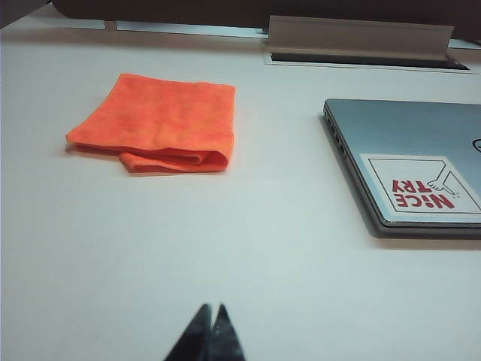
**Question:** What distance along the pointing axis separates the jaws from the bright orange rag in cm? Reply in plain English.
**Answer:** Measured along the approach axis, the fingertips are short of the bright orange rag by 29.8 cm.

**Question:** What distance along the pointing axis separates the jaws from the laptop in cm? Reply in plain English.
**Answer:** Measured along the approach axis, the fingertips are short of the laptop by 26.0 cm.

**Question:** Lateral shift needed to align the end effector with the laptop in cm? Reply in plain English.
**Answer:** Measured left/right from the fingertips, the laptop sits 17.6 cm right.

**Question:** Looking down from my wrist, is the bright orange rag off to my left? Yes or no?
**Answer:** yes

